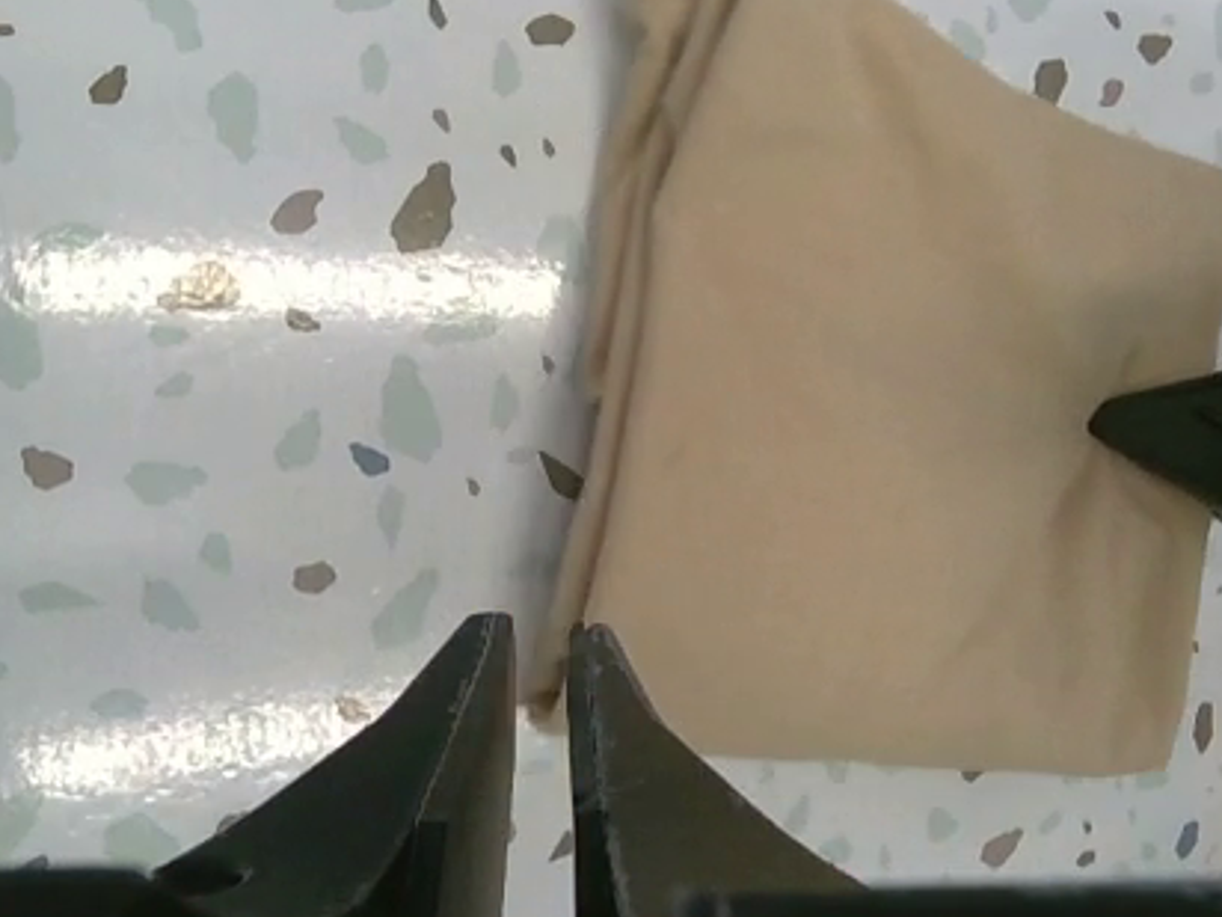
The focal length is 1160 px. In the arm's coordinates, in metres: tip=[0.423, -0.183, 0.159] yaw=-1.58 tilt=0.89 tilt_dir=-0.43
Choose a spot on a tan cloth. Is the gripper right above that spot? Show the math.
Tan cloth: at (858, 541)
Spot straight below the gripper: (284, 522)
Gap right in the picture ≈ 0.171 m
Gap up in the picture ≈ -0.013 m
Picture right, in the arm's axes = (cos(yaw), sin(yaw)) = (cos(-1.58), sin(-1.58)) = (-0.009, -1.000)
Picture up, in the arm's axes = (-sin(yaw), cos(yaw)) = (1.000, -0.009)
Move = gap right × picture right + gap up × picture up = 0.171 × (-0.009, -1.000) + (-0.013) × (1.000, -0.009) = (-0.015, -0.171) m
Goal = tip + move = (0.423, -0.183) + (-0.015, -0.171) = (0.408, -0.354) m
Distance to move = √((-0.015)² + (-0.171)²) = 0.172 m
Lined up (within 0.02 m)? 0.172 ≥ 0.02, so no
